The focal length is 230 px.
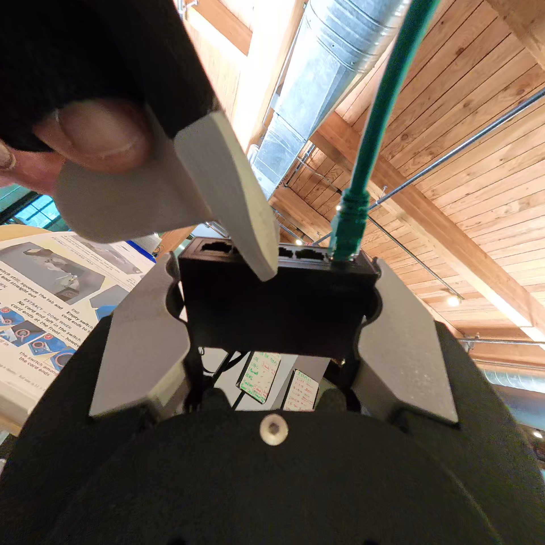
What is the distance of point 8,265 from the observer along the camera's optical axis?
12.43 inches

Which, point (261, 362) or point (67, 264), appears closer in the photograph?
point (67, 264)

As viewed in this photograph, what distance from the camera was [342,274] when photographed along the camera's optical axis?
0.097 m

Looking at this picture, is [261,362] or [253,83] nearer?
[261,362]

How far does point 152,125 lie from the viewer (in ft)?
0.207

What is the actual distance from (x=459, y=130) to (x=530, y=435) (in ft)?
21.696

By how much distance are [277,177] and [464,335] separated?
4234mm

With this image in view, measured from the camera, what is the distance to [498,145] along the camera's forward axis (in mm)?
1828

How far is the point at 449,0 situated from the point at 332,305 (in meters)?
2.414

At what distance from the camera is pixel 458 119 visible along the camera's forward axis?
1.839 m

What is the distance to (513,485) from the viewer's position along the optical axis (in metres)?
0.045

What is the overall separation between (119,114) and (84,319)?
14.48 inches

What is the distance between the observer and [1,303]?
279mm

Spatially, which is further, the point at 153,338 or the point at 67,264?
the point at 67,264

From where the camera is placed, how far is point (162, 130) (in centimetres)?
6.4

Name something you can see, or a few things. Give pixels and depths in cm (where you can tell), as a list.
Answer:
- metal duct (324, 73): 132.9 cm
- wood-plank ceiling (442, 147)

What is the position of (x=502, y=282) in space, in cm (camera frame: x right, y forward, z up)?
(260.1, 258.2, -10.7)

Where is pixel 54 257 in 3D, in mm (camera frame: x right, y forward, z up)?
(-349, 365, 24)
